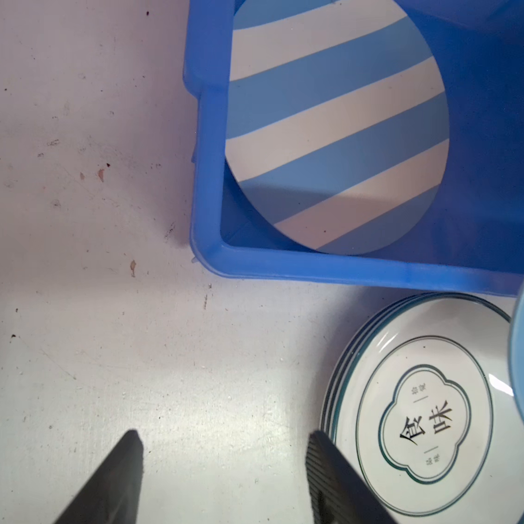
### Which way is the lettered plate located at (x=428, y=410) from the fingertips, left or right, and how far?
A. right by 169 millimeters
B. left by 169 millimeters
A

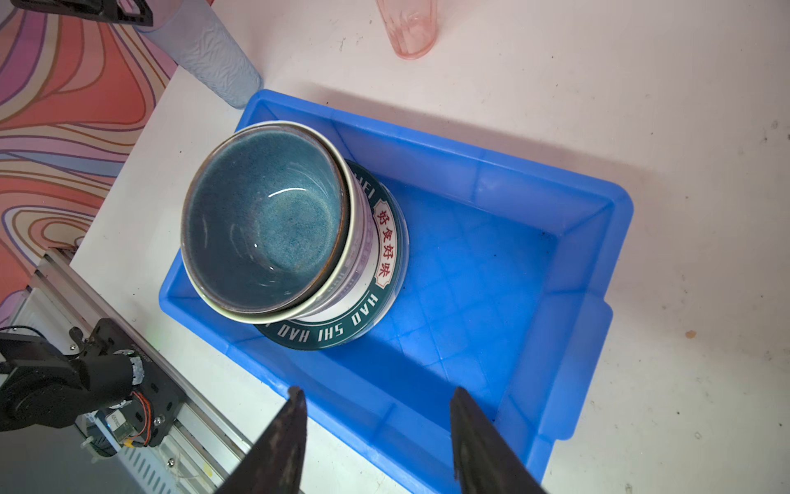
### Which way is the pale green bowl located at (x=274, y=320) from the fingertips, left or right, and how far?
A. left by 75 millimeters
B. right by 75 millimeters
A

